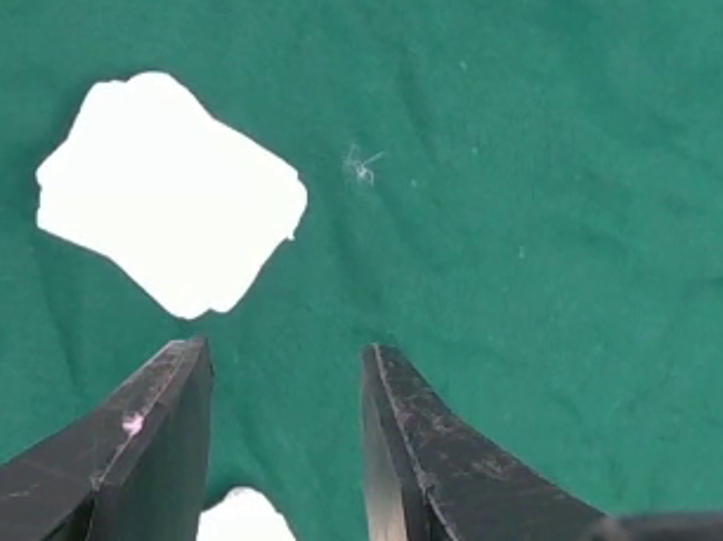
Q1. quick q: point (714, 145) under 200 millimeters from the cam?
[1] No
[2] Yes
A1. [1] No

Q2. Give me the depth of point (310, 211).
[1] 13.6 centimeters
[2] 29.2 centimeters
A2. [2] 29.2 centimeters

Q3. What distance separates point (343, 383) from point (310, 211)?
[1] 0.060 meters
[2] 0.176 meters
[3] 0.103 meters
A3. [1] 0.060 meters

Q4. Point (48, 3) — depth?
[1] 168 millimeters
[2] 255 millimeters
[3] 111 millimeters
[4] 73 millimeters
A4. [2] 255 millimeters

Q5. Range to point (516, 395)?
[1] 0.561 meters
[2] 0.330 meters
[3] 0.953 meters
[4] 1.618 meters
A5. [2] 0.330 meters

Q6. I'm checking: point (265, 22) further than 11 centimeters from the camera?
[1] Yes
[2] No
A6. [1] Yes

